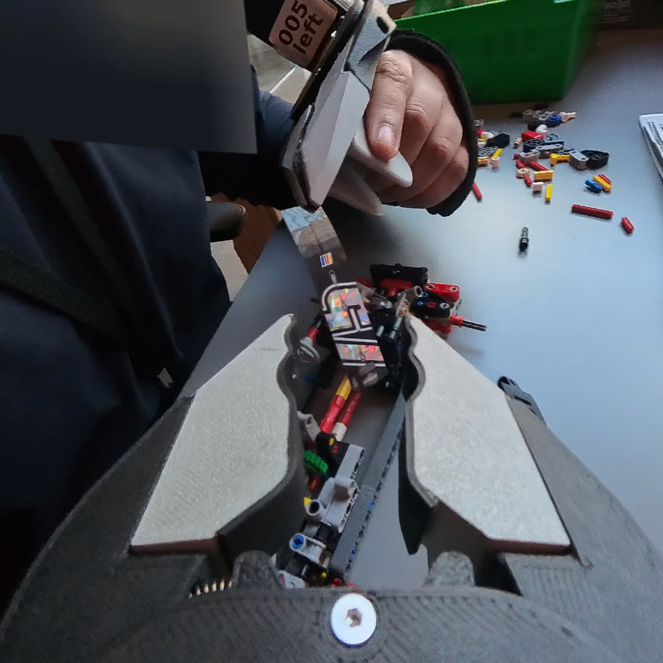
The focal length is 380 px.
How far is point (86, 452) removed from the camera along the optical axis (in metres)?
0.243

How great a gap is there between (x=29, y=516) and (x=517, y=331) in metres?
0.313

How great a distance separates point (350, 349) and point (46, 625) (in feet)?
0.411

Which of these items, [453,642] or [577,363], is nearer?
[453,642]

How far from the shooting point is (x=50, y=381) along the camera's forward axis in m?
0.219

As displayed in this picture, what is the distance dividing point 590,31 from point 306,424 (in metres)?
0.609

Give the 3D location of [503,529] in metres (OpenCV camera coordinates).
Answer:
(0.029, 0.034, 0.061)

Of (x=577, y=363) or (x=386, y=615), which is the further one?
(x=577, y=363)

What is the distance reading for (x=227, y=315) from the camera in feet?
1.131

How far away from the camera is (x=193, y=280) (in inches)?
13.10

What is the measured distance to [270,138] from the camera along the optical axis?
37.5 cm

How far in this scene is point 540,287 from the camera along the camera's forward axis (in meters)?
0.268

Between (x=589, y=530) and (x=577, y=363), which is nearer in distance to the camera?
(x=589, y=530)

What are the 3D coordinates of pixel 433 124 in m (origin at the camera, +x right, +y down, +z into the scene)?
(0.060, -0.119, 0.227)

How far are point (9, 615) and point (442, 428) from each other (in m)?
0.078

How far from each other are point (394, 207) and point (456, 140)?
0.158 meters

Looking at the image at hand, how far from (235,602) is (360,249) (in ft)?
1.091

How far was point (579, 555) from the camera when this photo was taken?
0.057 m

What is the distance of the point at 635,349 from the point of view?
214mm

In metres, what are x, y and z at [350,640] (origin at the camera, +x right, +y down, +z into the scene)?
(0.003, 0.042, 0.049)

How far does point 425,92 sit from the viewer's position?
0.222m
